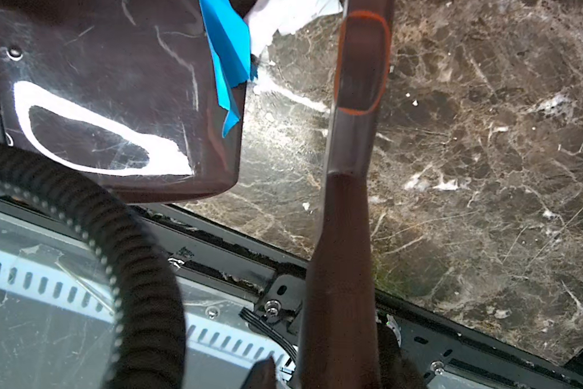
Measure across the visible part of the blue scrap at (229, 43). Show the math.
Physical size: about 2.5 cm
Opposite edges: (209, 47), (250, 40)
Size in the image = sqrt((250 - 209)^2 + (47 - 40)^2) = 42 px
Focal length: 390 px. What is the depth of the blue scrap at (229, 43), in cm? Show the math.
Depth = focal length * physical size / size in the image = 390 * 2.5 / 42 = 23.2 cm
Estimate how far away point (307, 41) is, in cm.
24.3
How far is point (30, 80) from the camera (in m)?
0.227
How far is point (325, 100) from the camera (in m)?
0.262
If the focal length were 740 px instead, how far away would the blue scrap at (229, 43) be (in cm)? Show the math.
Depth = focal length * physical size / size in the image = 740 * 2.5 / 42 = 44.0 cm
